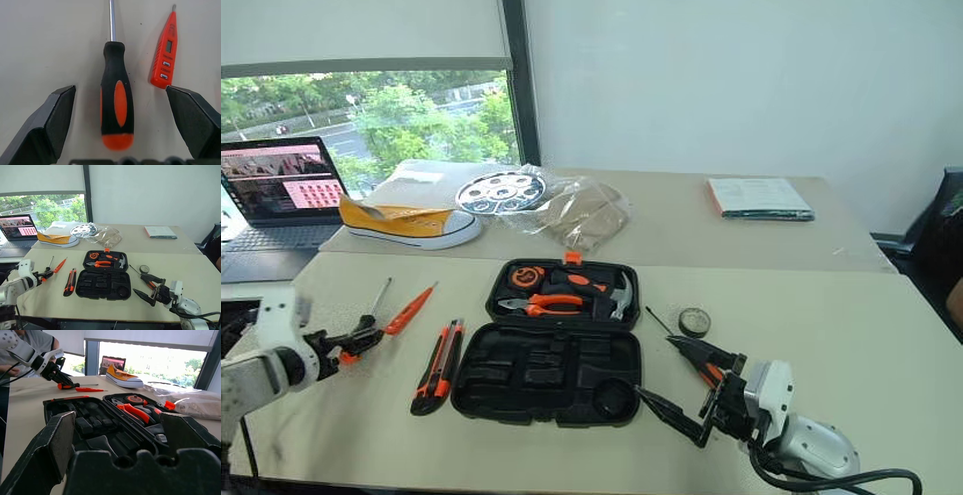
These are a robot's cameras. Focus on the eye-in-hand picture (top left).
distance from camera to the black-and-orange screwdriver @ (x=116, y=106) - 86 mm
estimated width of the tester screwdriver @ (x=164, y=58) - 17 mm
est. distance the tester screwdriver @ (x=164, y=58) to the black-and-orange screwdriver @ (x=116, y=106) - 64 mm
the tester screwdriver @ (x=164, y=58) depth - 117 mm
